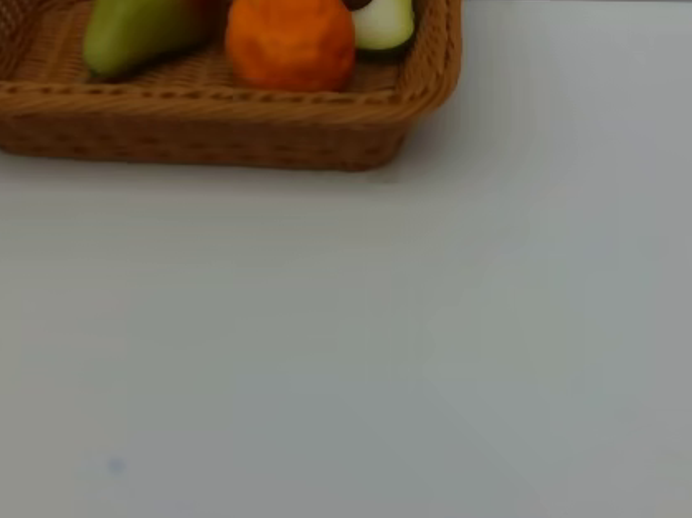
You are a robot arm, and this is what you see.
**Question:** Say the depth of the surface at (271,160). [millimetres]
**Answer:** 553 millimetres

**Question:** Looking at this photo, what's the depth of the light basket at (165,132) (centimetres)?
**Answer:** 53.3 centimetres

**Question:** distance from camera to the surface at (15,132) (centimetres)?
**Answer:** 54.5 centimetres

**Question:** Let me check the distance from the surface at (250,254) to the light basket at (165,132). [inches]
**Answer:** 3.2 inches

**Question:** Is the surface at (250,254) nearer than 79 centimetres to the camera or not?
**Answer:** yes

